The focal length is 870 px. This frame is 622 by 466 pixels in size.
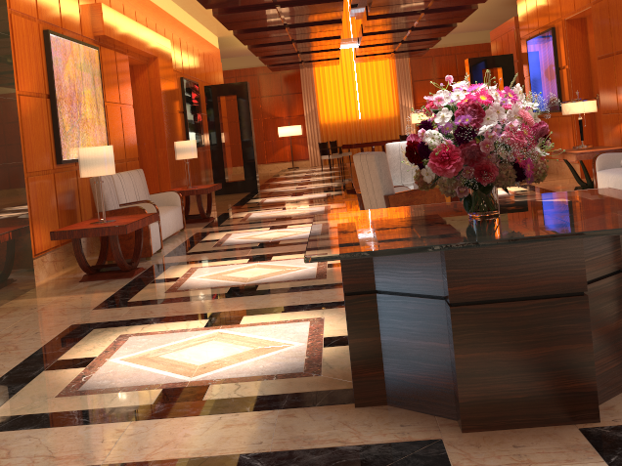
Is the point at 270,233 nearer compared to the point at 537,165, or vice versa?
the point at 537,165

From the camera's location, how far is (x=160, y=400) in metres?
4.21

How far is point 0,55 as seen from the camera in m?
7.64

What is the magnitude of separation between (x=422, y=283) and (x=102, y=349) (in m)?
2.56

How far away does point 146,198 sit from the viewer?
1166cm

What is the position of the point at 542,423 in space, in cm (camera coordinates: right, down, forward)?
(87, 71, 341)

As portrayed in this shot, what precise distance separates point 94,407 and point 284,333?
1465 mm

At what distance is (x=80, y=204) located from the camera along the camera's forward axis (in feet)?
32.6

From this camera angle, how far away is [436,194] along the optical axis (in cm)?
793

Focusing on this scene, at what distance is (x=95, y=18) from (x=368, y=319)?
8.42 meters

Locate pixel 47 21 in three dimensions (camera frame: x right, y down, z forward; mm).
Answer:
(-2874, -2305, 9179)

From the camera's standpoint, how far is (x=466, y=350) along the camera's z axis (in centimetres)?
338

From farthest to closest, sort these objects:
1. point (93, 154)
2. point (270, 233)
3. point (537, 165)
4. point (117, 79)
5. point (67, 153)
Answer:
point (117, 79) → point (270, 233) → point (67, 153) → point (93, 154) → point (537, 165)

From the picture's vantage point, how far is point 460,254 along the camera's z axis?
11.0 feet

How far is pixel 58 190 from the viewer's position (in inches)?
361

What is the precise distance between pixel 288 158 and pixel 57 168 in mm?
21857

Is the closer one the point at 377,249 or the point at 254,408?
the point at 377,249

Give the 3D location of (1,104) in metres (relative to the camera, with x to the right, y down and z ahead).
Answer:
(-2.77, -1.15, 7.60)

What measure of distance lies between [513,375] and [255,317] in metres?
2.77

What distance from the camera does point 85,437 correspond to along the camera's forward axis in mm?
3772

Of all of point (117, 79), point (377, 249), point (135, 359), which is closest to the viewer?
point (377, 249)

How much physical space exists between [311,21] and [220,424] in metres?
13.0

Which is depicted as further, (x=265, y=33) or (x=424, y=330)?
(x=265, y=33)
